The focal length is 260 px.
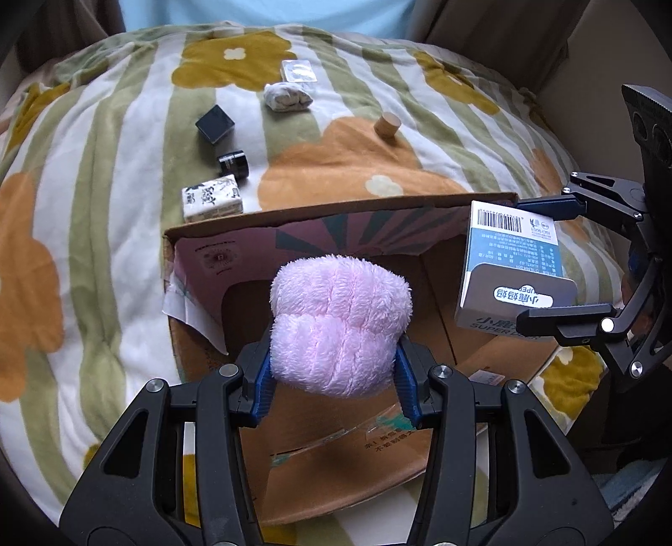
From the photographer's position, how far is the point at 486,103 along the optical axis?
0.545 meters

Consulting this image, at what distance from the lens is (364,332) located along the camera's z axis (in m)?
0.094

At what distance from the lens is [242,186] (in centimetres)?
27.1

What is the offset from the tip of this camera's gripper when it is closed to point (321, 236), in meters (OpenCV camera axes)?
(-0.011, -0.052, 0.057)

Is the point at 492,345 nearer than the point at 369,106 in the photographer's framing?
Yes

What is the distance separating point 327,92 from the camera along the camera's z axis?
15.76 inches

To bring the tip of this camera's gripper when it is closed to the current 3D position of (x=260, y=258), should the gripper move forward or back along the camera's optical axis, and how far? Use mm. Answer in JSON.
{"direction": "forward", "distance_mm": 57}

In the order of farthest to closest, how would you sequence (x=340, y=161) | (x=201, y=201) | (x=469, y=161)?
(x=469, y=161)
(x=340, y=161)
(x=201, y=201)

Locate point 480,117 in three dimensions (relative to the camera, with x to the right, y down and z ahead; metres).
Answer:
(0.360, -0.357, 0.502)

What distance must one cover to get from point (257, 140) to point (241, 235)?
0.211m

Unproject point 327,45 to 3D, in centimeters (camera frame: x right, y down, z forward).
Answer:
(-2.3, -52.9, 47.4)

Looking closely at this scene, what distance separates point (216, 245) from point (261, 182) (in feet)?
0.499

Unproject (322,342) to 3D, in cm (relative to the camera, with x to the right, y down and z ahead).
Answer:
(-0.5, 2.9, 8.9)

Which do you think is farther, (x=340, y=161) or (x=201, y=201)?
(x=340, y=161)

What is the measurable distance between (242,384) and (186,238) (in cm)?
9.5

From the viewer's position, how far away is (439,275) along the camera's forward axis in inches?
11.09

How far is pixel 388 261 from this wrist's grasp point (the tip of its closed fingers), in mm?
156

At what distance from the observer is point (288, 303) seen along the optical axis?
0.097 m

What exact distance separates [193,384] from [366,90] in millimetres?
532

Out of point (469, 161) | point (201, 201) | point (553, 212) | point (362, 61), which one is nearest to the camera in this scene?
point (553, 212)

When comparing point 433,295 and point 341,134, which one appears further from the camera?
point 341,134

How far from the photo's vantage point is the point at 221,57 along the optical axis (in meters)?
0.360

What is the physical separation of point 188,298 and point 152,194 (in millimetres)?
181

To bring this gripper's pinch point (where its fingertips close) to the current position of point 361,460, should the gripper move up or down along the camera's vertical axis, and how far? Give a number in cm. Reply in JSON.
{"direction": "down", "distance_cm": 10.1}

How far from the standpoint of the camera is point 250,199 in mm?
268

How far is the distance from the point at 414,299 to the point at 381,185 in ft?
0.502

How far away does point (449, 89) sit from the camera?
52.3 cm
